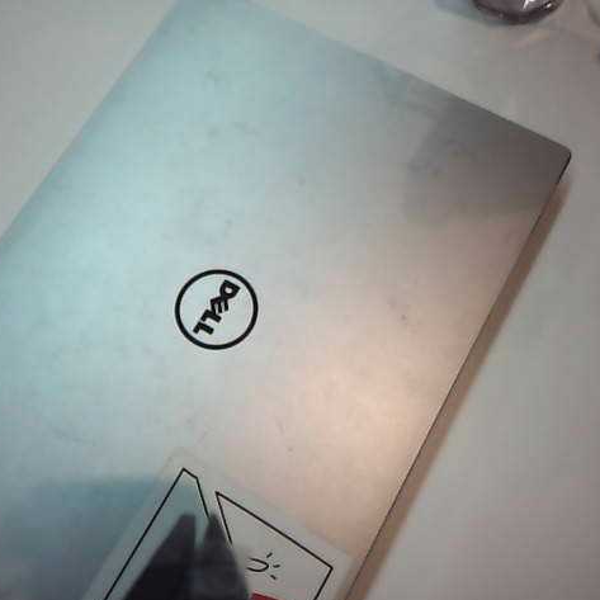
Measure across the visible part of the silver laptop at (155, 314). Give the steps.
True size ~ 22.4 cm
Edge pixels: (4, 237), (419, 449)
Apparent size = sqrt((419 - 4)**2 + (449 - 237)**2) = 466 px
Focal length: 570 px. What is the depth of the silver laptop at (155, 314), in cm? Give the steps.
Distance from the camera = focal length * true size / apparent size = 570 * 22.4 / 466 = 27.4 cm
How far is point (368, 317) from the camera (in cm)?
27.3
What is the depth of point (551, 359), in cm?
28.4
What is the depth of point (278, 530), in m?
0.251
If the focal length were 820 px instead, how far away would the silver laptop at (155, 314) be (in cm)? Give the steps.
Distance from the camera = focal length * true size / apparent size = 820 * 22.4 / 466 = 39.4 cm
